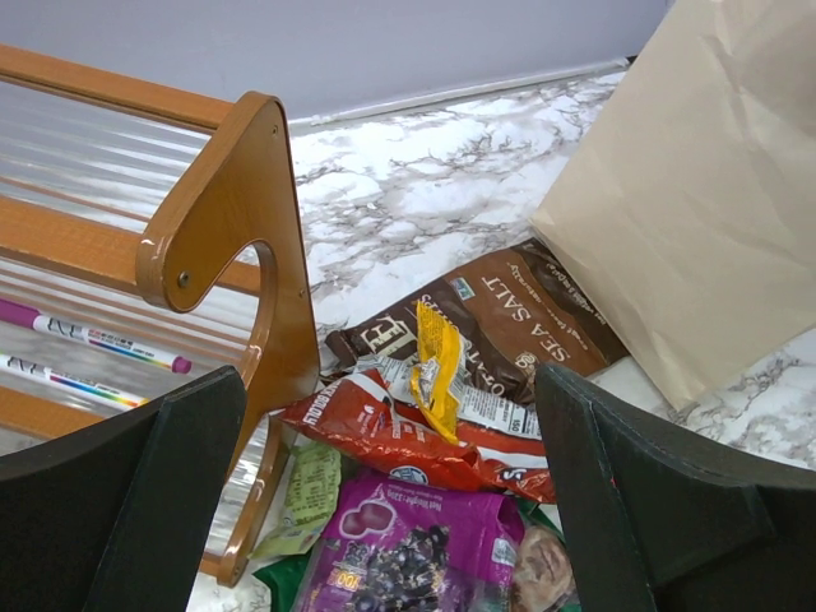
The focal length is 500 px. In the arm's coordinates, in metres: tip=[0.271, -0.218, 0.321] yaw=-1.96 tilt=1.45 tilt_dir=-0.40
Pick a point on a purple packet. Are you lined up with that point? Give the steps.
Purple packet: pixel (409, 547)
Going straight down, the gripper lands at: (370, 519)
Offset right in the picture ≈ 0.026 m
Offset up in the picture ≈ -0.018 m
Picture right, in the arm's axes = (cos(yaw), sin(yaw)) = (cos(-1.96), sin(-1.96)) = (-0.379, -0.925)
Picture up, in the arm's axes = (-sin(yaw), cos(yaw)) = (0.925, -0.379)
Move = offset right · picture right + offset up · picture up = 0.026 · (-0.379, -0.925) + (-0.018) · (0.925, -0.379) = (-0.027, -0.017) m
Goal = tip + move = (0.271, -0.218) + (-0.027, -0.017) = (0.244, -0.235) m
Distance to move = √((-0.027)² + (-0.017)²) = 0.032 m
Lined up (within 0.02 m)? 0.032 ≥ 0.02, so no
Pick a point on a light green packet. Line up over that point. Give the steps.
Light green packet: pixel (310, 504)
Going straight down, the gripper lands at: (370, 519)
Offset right in the picture ≈ -0.044 m
Offset up in the picture ≈ 0.019 m
Picture right, in the arm's axes = (cos(yaw), sin(yaw)) = (cos(-1.96), sin(-1.96)) = (-0.379, -0.925)
Picture up, in the arm's axes = (-sin(yaw), cos(yaw)) = (0.925, -0.379)
Move = offset right · picture right + offset up · picture up = -0.044 · (-0.379, -0.925) + 0.019 · (0.925, -0.379) = (0.034, 0.033) m
Goal = tip + move = (0.271, -0.218) + (0.034, 0.033) = (0.305, -0.185) m
Distance to move = √(0.034² + 0.033²) = 0.047 m
Already lined up (within 0.02 m)? 0.047 ≥ 0.02, so no
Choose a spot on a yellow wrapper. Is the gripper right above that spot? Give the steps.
Yellow wrapper: pixel (437, 379)
Going straight down, the gripper lands at: (370, 519)
Offset right in the picture ≈ 0.047 m
Offset up in the picture ≈ 0.098 m
Picture right, in the arm's axes = (cos(yaw), sin(yaw)) = (cos(-1.96), sin(-1.96)) = (-0.379, -0.925)
Picture up, in the arm's axes = (-sin(yaw), cos(yaw)) = (0.925, -0.379)
Move = offset right · picture right + offset up · picture up = 0.047 · (-0.379, -0.925) + 0.098 · (0.925, -0.379) = (0.073, -0.081) m
Goal = tip + move = (0.271, -0.218) + (0.073, -0.081) = (0.344, -0.299) m
Distance to move = √(0.073² + (-0.081)²) = 0.109 m
Lined up (within 0.02 m)? 0.109 ≥ 0.02, so no
